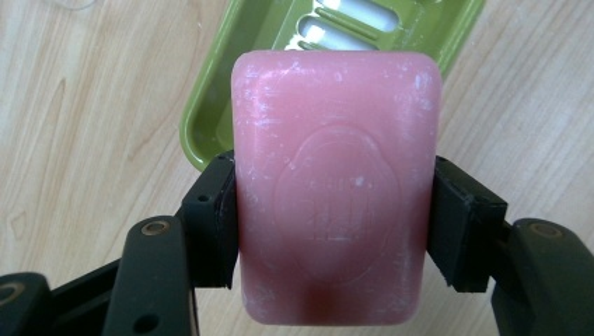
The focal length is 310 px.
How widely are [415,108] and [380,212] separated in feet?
0.077

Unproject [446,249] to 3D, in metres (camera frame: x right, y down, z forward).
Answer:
(0.033, 0.018, 0.068)

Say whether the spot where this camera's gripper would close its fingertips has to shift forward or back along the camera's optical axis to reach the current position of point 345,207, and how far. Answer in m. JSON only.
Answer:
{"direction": "back", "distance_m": 0.045}

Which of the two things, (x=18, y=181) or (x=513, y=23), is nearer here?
(x=513, y=23)

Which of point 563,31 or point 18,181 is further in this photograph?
point 18,181

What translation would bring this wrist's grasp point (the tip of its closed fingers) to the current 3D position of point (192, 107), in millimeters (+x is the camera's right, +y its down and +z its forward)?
(-55, -28, 20)

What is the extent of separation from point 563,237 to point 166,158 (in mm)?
175

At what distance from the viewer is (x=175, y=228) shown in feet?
0.202

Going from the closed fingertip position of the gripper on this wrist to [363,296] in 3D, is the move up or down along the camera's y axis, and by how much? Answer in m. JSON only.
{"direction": "down", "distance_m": 0.029}

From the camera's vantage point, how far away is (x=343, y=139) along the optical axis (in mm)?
64

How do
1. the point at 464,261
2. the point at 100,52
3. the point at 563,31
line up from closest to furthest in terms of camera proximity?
1. the point at 464,261
2. the point at 563,31
3. the point at 100,52

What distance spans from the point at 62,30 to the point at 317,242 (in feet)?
0.659

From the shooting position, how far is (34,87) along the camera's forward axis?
18.2cm

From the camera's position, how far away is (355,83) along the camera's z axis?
0.207 ft

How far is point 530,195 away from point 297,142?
0.145 m

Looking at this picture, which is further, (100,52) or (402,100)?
(100,52)

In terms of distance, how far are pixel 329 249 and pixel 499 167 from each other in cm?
12.5

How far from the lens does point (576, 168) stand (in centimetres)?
14.5

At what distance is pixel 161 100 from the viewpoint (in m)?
0.172

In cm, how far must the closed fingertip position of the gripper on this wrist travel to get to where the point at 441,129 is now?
7.8

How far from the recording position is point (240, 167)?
0.069 metres

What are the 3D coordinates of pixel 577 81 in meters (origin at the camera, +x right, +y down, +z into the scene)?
(0.130, -0.040, 0.140)

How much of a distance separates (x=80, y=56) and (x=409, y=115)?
0.637 feet

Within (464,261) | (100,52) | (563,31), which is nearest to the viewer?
(464,261)

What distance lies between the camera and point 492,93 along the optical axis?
0.481 ft

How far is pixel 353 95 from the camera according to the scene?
6.3cm

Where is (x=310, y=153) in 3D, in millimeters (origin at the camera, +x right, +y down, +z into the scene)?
(3, -3, 65)
